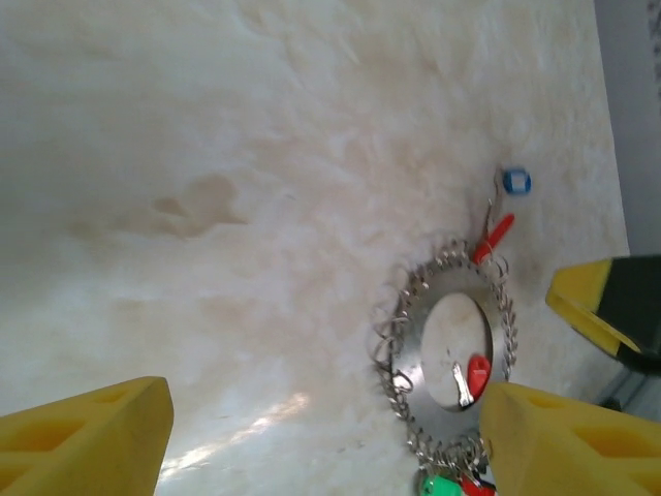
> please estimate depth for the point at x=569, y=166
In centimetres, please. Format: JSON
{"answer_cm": 45.5}
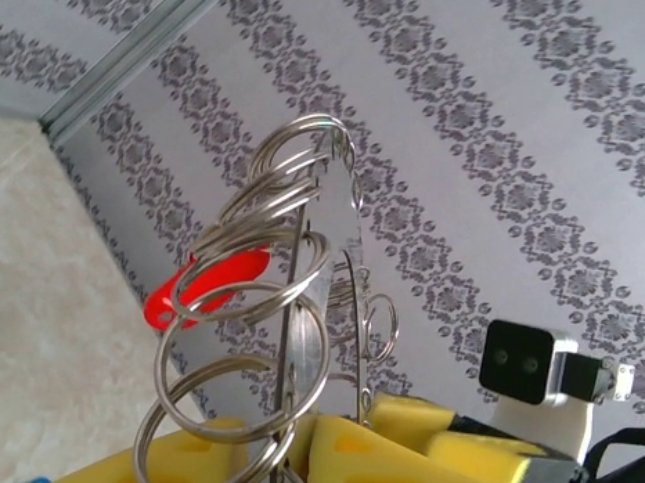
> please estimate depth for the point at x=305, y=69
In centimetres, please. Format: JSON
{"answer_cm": 73.0}
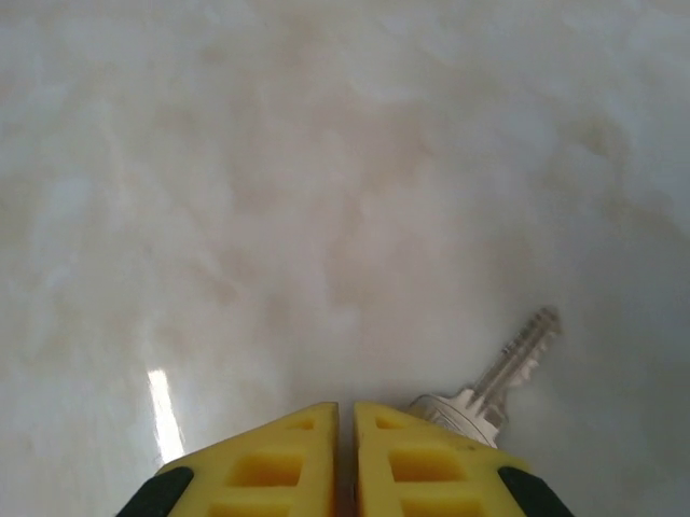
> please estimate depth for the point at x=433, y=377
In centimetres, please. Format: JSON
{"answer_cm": 10.0}
